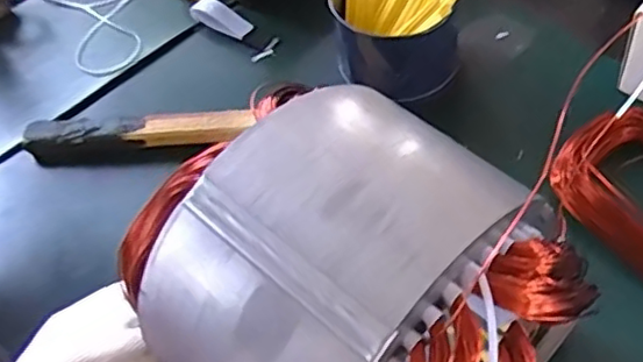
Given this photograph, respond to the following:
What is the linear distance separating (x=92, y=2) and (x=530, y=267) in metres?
0.552

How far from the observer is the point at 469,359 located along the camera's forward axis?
0.754 ft

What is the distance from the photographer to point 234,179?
10.53 inches

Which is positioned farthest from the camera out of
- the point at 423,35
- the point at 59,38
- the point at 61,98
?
the point at 59,38

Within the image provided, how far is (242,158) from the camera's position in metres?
0.271

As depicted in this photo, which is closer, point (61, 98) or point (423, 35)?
point (423, 35)

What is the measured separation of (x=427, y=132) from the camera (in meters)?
0.292

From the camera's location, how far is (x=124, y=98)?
604 millimetres

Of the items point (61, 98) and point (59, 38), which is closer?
point (61, 98)

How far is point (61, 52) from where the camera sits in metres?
0.640

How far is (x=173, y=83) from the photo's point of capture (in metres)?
0.616

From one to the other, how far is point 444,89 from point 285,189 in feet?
1.021

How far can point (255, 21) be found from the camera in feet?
2.030

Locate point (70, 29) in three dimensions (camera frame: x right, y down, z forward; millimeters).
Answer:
(-216, -137, 655)

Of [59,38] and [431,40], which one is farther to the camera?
[59,38]

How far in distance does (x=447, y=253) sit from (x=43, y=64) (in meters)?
0.504

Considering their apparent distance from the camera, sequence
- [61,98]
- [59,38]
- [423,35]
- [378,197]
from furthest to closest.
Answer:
[59,38]
[61,98]
[423,35]
[378,197]

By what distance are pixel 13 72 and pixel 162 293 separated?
1.413 ft

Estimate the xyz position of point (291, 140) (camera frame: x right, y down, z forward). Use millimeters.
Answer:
(-10, -16, 271)

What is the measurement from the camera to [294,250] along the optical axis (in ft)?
0.818

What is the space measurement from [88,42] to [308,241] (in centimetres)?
45.7

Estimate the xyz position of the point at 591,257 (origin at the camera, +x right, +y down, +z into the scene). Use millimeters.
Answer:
(179, 52, 428)

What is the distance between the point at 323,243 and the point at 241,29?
40.6 centimetres
